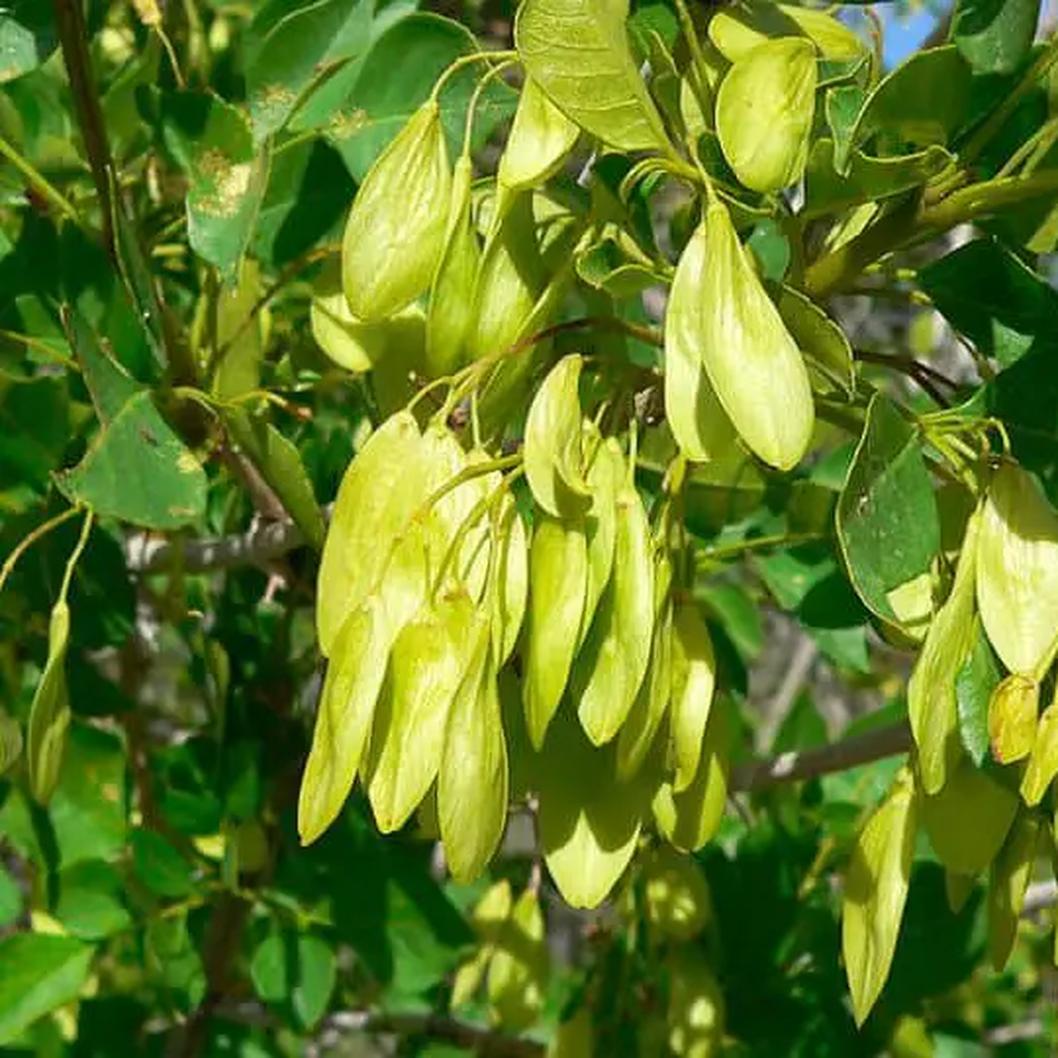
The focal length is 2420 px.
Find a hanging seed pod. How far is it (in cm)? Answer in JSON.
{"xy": [357, 682], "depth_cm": 19.5}
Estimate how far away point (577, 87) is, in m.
0.20
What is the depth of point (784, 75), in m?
0.20
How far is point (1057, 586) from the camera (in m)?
0.21
